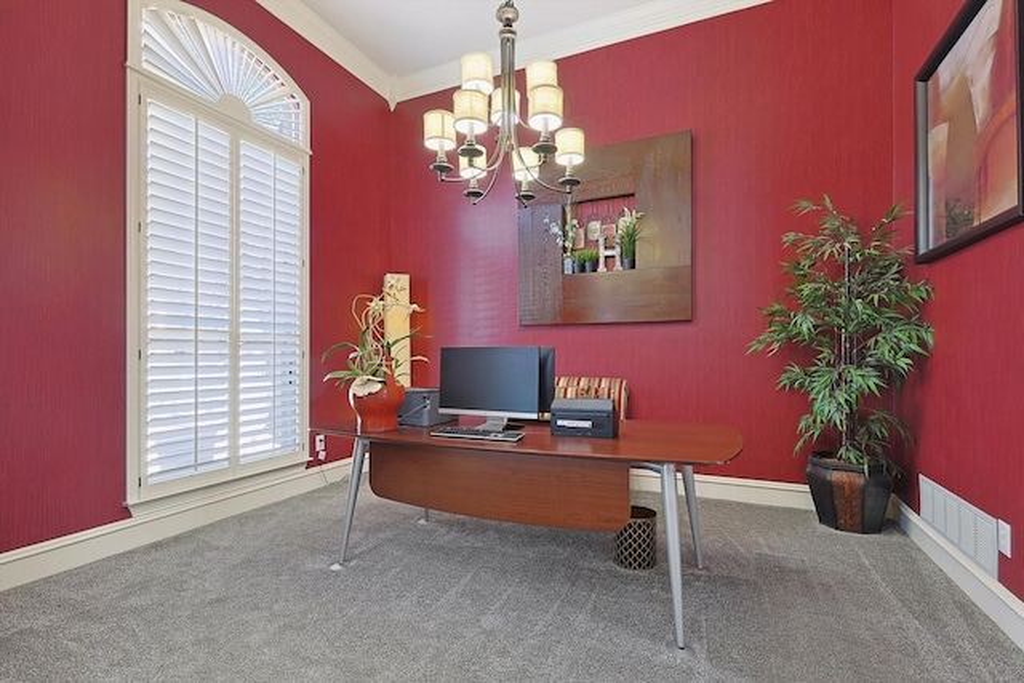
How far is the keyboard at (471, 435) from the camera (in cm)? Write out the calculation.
Opposite edges: (433, 430), (523, 437)
Actual size ≈ 38.5 cm
Size in the image = sqrt((523 - 433)^2 + (437 - 430)^2) = 90 px
Focal length ≈ 490 px
Depth = focal length * actual size / size in the image = 490 * 38.5 / 90 = 209.6 cm
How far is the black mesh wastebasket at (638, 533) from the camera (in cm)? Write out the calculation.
Opposite edges: (635, 505), (635, 571)
Actual size ≈ 30.0 cm
Size in the image = 571 - 505 = 66 px
Depth = focal length * actual size / size in the image = 490 * 30.0 / 66 = 222.7 cm
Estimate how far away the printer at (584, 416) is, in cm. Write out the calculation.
Opposite edges: (550, 416), (619, 419)
Actual size ≈ 28.7 cm
Size in the image = sqrt((619 - 550)^2 + (419 - 416)^2) = 69 px
Depth = focal length * actual size / size in the image = 490 * 28.7 / 69 = 203.8 cm
